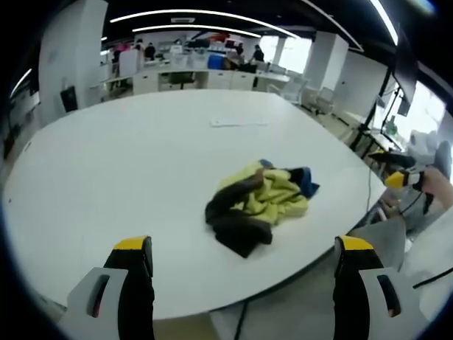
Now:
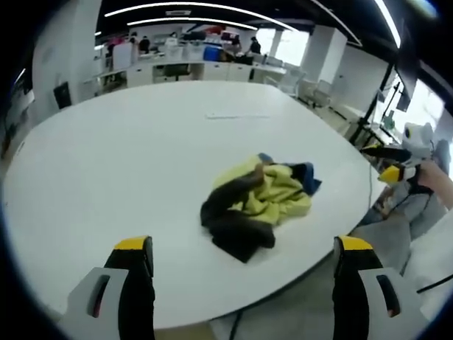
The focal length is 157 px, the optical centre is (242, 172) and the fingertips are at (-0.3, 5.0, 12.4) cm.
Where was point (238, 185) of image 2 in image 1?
[239, 187]
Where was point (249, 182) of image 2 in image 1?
[250, 185]
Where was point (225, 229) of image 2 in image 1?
[227, 226]
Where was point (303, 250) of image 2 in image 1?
[300, 248]
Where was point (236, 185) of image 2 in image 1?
[237, 187]
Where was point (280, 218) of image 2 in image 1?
[278, 218]
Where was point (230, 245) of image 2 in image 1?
[232, 241]
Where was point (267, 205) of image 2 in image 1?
[266, 206]
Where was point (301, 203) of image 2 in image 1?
[299, 204]
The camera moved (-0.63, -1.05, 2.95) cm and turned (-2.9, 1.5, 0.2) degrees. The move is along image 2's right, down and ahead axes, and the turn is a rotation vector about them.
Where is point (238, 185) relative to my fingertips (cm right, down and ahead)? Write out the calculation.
In image 1: (239, 187)
Lens distortion: small
Without the rotation = (239, 187) rotated by (2.9, -1.5, -0.2) degrees = (235, 179)
Disparity in y = 179 − 185 = -6 px, too small to triangulate
Depth ≈ 30.1 cm
Right of the camera = (x − centre x) × depth ÷ focal length = (238 − 242) × 30.1 ÷ 157 = -0.8 cm
Down from the camera = (y − centre y) × depth ÷ focal length = (185 − 172) × 30.1 ÷ 157 = 2.5 cm
From the fingertips = (right, down, depth) − fingertips = (-0.8, 2.5, 30.1) − (-0.3, 5.0, 12.4) = (-0.5, -2.5, 17.7) cm
Would the fingertips close on that exact spot? no
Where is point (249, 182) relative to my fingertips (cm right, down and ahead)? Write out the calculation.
In image 1: (250, 185)
Lens distortion: small
Without the rotation = (250, 185) rotated by (2.9, -1.5, -0.2) degrees = (246, 177)
Disparity in y = 177 − 182 = -5 px, too small to triangulate
Depth ≈ 30.2 cm
Right of the camera ≈ 1.5 cm
Down from the camera ≈ 2.0 cm
From the fingertips = (right, down, depth) − fingertips = (1.5, 2.0, 30.2) − (-0.3, 5.0, 12.4) = (1.8, -3.0, 17.8) cm
Would the fingertips close on that exact spot? no
